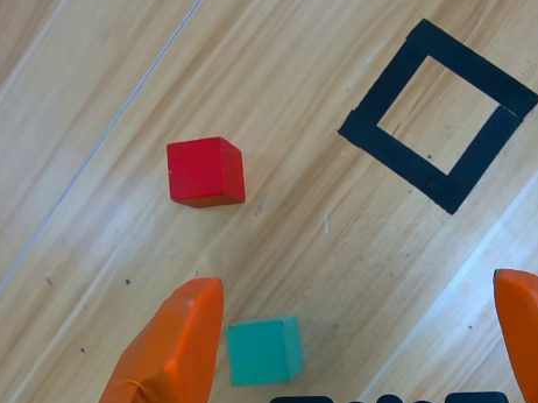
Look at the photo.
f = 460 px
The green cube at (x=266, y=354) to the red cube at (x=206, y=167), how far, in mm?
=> 131
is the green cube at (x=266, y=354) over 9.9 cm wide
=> No.
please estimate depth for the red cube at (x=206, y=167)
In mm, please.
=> 308
